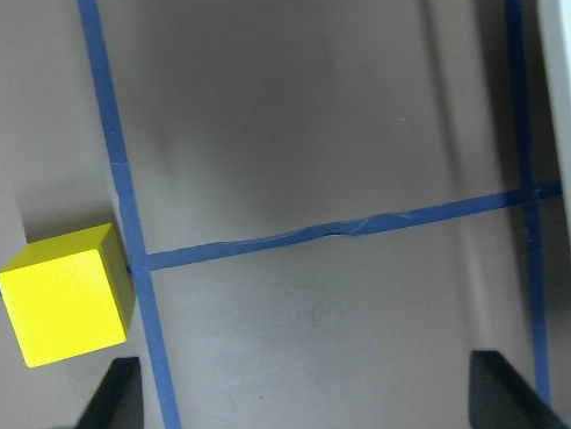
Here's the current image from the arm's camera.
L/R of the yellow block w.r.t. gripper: left
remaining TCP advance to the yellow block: 10 centimeters
